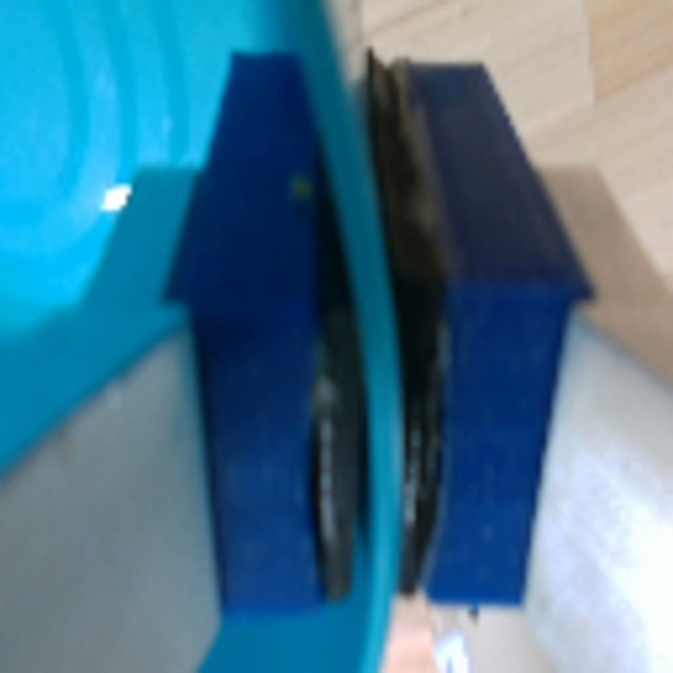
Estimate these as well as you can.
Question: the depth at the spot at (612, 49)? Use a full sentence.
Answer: The spot at (612, 49) is at a depth of 19.3 centimeters.

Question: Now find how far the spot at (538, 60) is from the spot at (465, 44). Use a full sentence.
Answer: A straight line from the spot at (465, 44) to the spot at (538, 60) would be 2.3 centimeters long.

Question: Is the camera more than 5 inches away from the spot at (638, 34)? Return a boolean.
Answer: True

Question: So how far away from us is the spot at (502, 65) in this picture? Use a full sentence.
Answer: Relative to the camera, the spot at (502, 65) sits at a depth of 19.5 centimeters.

